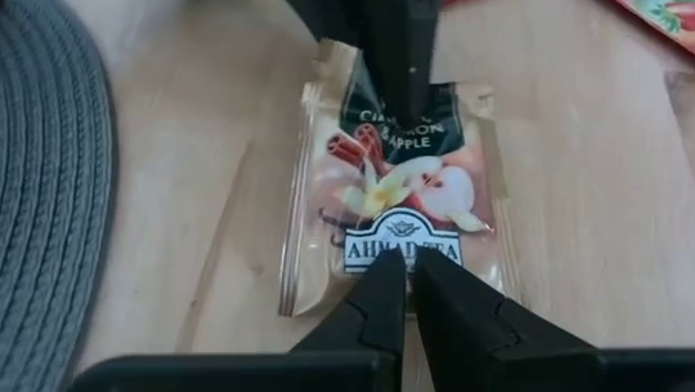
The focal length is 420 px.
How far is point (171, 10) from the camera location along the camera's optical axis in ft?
0.492

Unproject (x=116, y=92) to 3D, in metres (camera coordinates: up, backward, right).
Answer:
(0.033, -0.136, -0.074)

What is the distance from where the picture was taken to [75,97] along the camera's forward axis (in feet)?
0.434

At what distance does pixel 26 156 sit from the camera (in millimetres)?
124

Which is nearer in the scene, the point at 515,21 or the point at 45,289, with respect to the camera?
the point at 45,289

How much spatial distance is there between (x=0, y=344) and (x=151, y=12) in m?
0.112

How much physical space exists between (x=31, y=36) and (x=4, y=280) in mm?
85

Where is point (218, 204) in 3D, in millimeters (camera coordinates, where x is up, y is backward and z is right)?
(-2, -121, -37)

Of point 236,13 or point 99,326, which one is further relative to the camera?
point 236,13

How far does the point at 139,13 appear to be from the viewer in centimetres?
15.0

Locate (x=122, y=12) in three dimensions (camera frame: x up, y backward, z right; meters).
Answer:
(0.066, -0.151, -0.081)

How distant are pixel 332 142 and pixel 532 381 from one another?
0.310ft

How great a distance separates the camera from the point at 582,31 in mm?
141

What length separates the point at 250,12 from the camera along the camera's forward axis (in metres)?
0.150

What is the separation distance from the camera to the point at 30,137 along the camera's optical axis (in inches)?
4.98

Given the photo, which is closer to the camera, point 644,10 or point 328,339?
point 328,339

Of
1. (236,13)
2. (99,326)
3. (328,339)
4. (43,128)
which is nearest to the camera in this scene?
(328,339)

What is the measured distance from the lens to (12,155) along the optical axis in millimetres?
124

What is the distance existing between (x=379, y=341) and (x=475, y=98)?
3.82 inches

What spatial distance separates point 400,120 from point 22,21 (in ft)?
0.445

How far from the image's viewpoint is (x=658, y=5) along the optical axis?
136 millimetres

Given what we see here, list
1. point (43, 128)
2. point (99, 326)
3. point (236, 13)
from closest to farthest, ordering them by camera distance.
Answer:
point (99, 326), point (43, 128), point (236, 13)

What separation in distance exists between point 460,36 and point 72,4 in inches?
5.52
